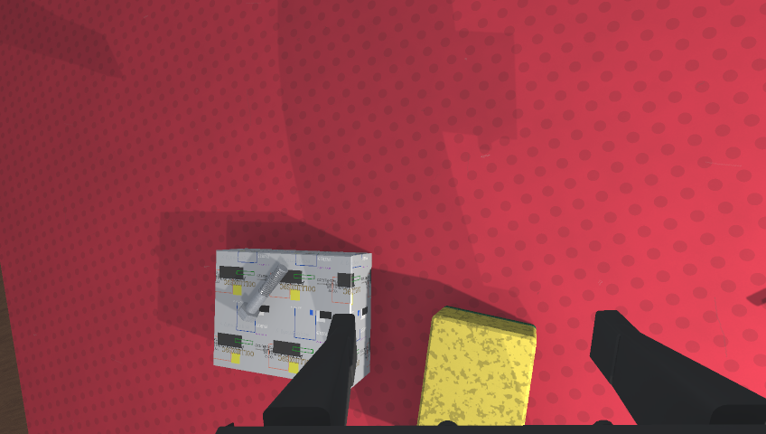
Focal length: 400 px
Q: how much left or right till im lined up with the bolt
[A] left: 5.4 inches
[B] right: 5.4 inches
A: [A]
Q: How long is a straight line from the fingertips to the box at [289, 307]?
[A] 14.6 inches
[B] 4.9 inches
[C] 8.5 inches
[D] 25.1 inches
A: [C]
Q: How much higher or lower than the tool line is the sponge at [477, 369], as seen by the wrist camera?
[A] down: 3.8 inches
[B] up: 3.8 inches
A: [A]
Q: For the fingers to point straight at the point at [693, 191], how much horizontal and vertical travel is needed?
[A] left: 6.8 inches; up: 0.9 inches
[B] right: 6.8 inches; down: 0.9 inches
[C] left: 6.8 inches; down: 0.9 inches
[D] right: 6.8 inches; up: 0.9 inches
A: [D]
Q: How far are the pincers' tips from the point at [714, 176]?
[A] 5.0 inches
[B] 2.8 inches
[C] 9.1 inches
A: [C]
Q: For the next grasp on the sponge at [477, 369], shift left or shift right?
[A] right
[B] left
A: [A]
